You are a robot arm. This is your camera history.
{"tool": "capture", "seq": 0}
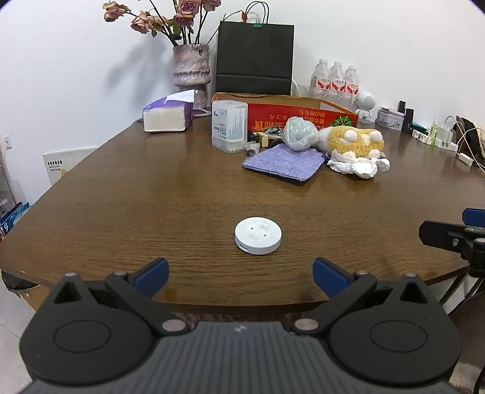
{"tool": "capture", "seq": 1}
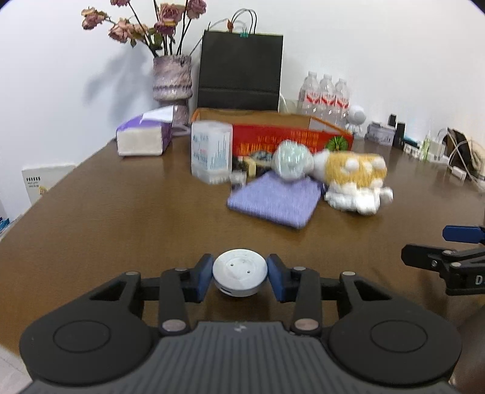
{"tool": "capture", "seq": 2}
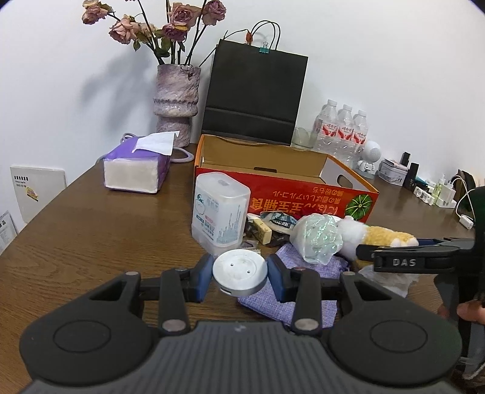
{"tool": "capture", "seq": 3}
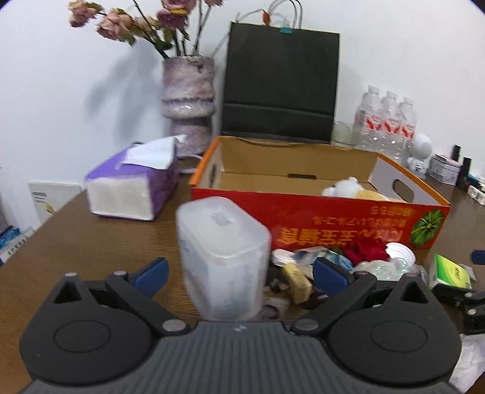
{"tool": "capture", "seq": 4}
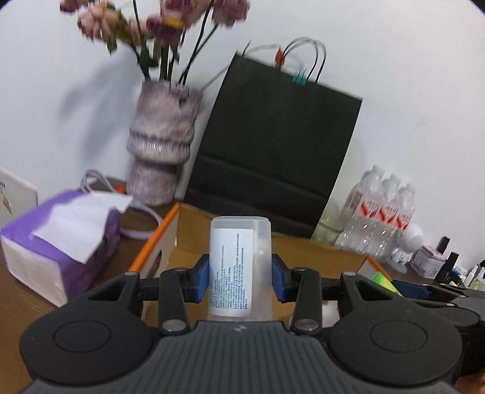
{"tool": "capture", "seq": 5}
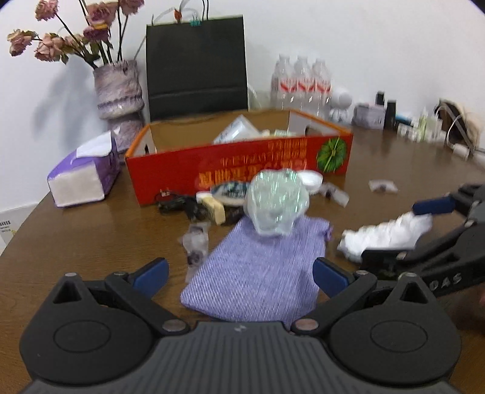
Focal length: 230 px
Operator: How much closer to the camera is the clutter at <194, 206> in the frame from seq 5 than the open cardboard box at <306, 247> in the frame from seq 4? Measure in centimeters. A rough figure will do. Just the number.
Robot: 8
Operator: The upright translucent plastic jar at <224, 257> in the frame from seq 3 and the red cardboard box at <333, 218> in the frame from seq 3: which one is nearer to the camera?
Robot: upright translucent plastic jar
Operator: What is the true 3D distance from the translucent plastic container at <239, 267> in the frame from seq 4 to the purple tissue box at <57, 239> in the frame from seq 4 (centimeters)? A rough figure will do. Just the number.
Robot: 16
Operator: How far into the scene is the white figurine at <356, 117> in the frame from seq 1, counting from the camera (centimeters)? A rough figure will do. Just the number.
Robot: 74
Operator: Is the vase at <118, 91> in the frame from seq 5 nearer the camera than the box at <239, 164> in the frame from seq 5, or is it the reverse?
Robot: box
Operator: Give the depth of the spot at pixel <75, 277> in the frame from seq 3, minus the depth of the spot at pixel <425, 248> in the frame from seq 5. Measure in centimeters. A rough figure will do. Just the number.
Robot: -3
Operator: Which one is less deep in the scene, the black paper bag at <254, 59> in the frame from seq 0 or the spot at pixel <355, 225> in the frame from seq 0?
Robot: spot at pixel <355, 225> in the frame from seq 0
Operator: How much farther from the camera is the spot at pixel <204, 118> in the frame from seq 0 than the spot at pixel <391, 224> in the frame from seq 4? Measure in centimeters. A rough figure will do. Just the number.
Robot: 12
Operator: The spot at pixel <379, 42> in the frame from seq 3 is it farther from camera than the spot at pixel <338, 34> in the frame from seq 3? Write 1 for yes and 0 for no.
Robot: 1
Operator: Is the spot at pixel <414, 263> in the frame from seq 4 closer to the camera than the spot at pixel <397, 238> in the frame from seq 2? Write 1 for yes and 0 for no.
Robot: 0
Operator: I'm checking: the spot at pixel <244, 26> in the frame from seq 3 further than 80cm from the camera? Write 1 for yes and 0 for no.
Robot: 0
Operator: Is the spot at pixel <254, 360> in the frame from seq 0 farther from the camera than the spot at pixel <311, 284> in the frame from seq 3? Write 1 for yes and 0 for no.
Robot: 0
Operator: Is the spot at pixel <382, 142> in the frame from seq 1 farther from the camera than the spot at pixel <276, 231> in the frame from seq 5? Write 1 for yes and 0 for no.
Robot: 1
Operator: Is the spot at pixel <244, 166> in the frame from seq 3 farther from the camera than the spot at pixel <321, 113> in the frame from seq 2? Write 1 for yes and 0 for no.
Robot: 0
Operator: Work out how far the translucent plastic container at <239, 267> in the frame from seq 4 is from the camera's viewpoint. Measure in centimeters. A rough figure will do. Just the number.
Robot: 13
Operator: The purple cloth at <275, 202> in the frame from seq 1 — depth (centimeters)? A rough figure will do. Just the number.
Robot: 27
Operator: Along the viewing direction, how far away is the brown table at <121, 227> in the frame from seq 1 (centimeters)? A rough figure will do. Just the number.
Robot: 23
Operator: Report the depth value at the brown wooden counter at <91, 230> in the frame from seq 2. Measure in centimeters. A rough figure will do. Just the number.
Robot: 26
